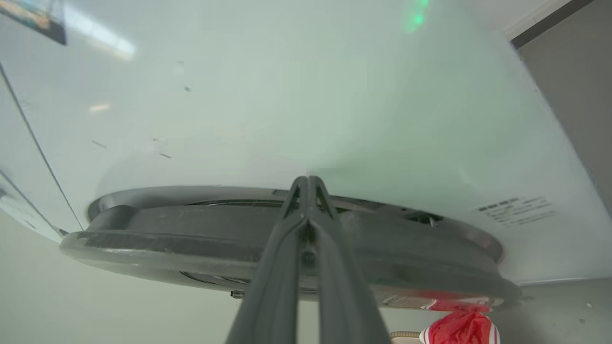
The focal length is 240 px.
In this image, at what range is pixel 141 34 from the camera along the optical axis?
75mm

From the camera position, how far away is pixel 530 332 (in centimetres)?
43.3

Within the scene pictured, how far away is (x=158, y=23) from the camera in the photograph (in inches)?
2.85

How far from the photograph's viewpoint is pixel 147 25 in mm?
73

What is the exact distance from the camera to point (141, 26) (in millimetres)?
74

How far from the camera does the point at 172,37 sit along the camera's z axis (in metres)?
0.075
